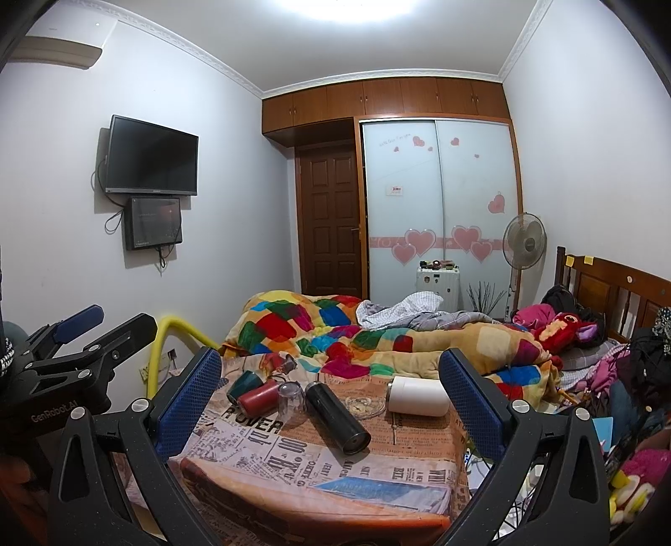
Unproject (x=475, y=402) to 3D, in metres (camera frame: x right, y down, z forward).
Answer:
(0.055, 0.046, 0.076)

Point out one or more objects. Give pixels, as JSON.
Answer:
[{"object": "glass dish", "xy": [363, 407]}]

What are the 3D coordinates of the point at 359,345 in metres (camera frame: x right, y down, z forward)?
(0.131, 0.281, 1.052)

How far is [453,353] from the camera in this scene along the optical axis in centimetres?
10.1

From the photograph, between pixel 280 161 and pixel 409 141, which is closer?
pixel 409 141

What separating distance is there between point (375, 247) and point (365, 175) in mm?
697

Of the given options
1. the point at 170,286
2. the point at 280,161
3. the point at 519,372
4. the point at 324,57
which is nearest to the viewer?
the point at 519,372

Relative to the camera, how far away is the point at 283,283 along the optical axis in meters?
3.108

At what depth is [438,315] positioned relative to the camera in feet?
3.447

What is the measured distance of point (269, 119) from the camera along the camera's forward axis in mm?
2410

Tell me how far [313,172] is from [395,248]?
149.9 centimetres

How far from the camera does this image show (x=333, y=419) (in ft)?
1.522

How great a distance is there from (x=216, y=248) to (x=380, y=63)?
226.3 centimetres

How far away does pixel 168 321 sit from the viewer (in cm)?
138.1

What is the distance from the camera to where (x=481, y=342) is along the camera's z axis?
29.78 inches

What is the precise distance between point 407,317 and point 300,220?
7.935ft

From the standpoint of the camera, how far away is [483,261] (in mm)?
2082

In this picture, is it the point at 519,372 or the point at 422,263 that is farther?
the point at 422,263
